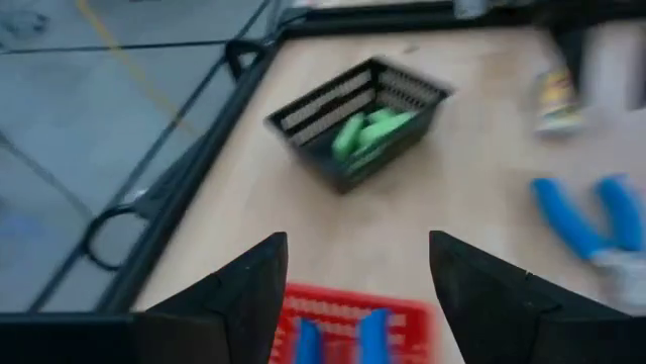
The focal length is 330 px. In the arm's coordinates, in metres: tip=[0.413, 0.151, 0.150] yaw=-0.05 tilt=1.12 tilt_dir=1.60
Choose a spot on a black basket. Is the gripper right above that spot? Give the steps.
Black basket: pixel (303, 106)
Where the gripper would land: (371, 333)
Offset right in the image ≈ -0.048 m
Offset up in the image ≈ 0.229 m
Image right, in the arm's axes = (cos(yaw), sin(yaw)) = (cos(-0.05), sin(-0.05)) = (0.999, -0.050)
Image up, in the arm's axes = (-sin(yaw), cos(yaw)) = (0.050, 0.999)
Move = offset right × image right + offset up × image up = -0.048 × (0.999, -0.050) + 0.229 × (0.050, 0.999) = (-0.037, 0.231) m
Target = tip + move = (0.413, 0.151) + (-0.037, 0.231) = (0.376, 0.382) m
Length of the move = √((-0.037)² + 0.231²) = 0.234 m
Lined up (within 0.02 m)? 0.234 ≥ 0.02, so no
